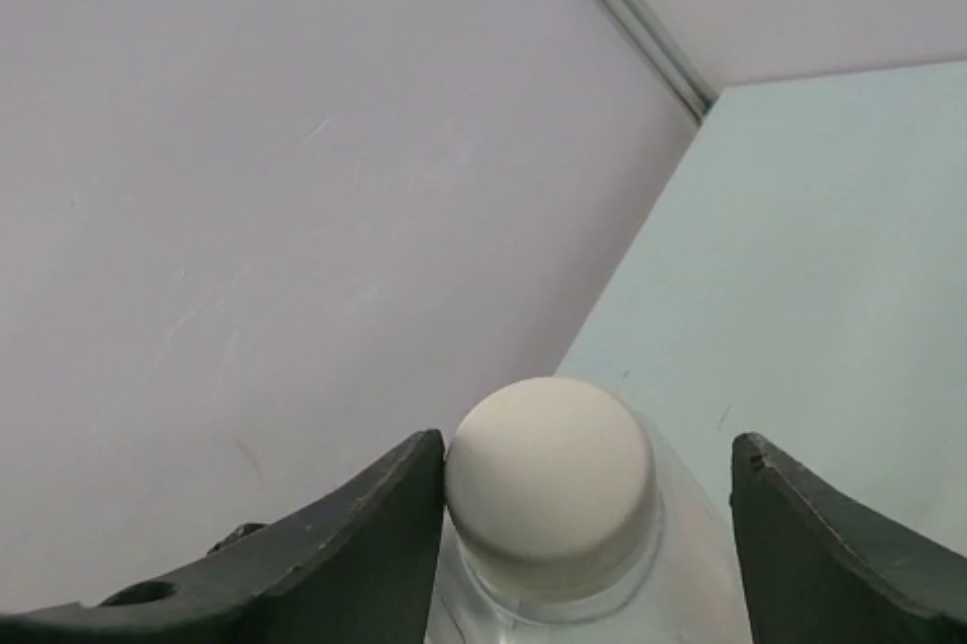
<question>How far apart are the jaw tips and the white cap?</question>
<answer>0.7 cm</answer>
